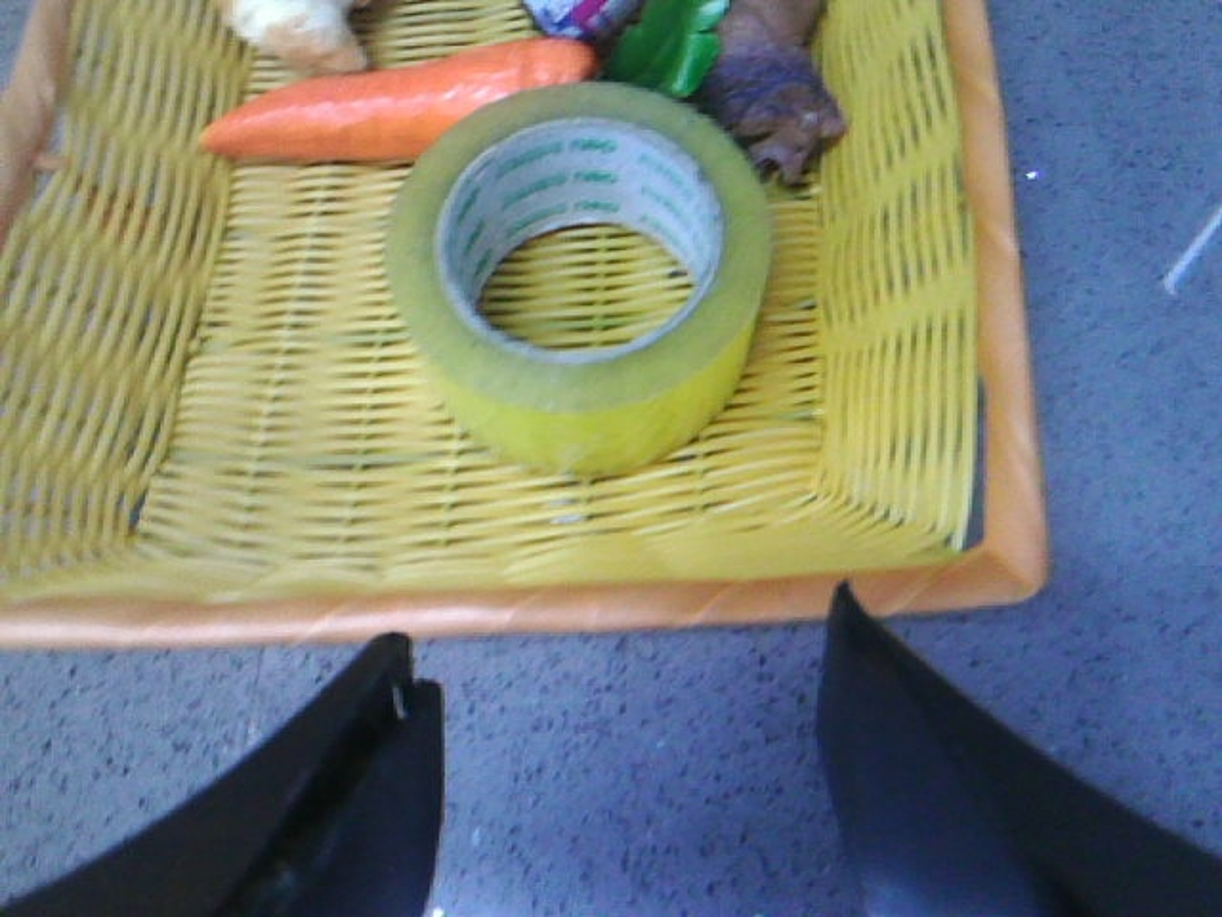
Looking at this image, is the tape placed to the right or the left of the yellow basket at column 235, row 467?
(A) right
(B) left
A
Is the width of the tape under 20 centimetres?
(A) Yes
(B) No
A
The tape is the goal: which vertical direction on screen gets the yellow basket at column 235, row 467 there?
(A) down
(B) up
B
